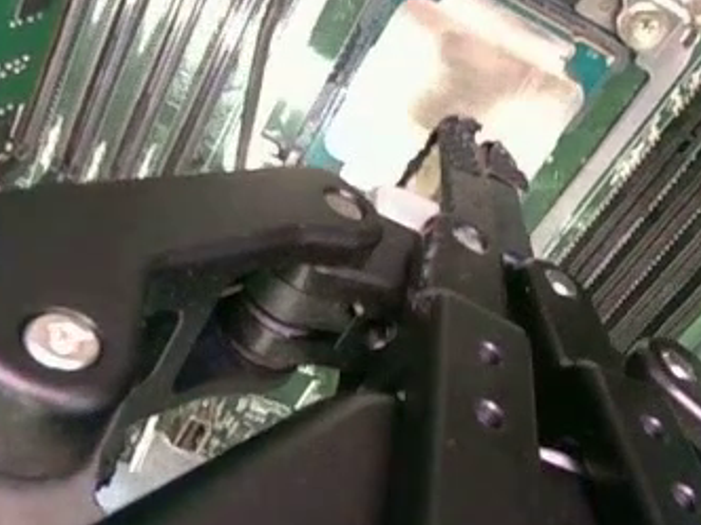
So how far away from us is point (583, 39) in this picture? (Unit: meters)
0.161

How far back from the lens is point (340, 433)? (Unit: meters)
0.080

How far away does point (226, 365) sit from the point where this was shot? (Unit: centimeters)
10.7

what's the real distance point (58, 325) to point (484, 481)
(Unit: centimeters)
3.9

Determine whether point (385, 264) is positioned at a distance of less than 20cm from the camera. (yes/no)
yes

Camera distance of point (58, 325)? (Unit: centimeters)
7.1

